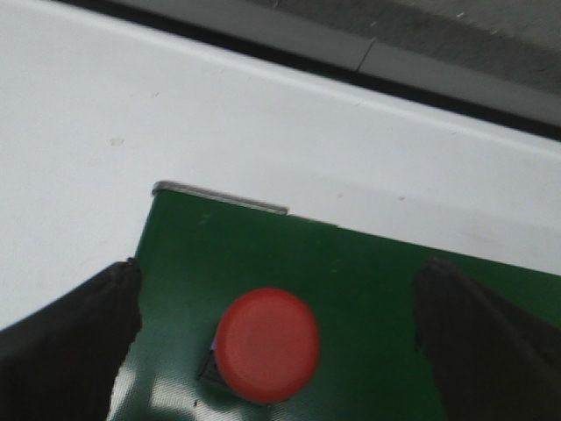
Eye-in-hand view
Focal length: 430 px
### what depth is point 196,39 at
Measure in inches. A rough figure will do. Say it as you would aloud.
Fifteen inches

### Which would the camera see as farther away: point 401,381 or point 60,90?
Point 60,90

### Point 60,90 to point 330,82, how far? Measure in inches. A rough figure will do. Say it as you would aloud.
Nine inches

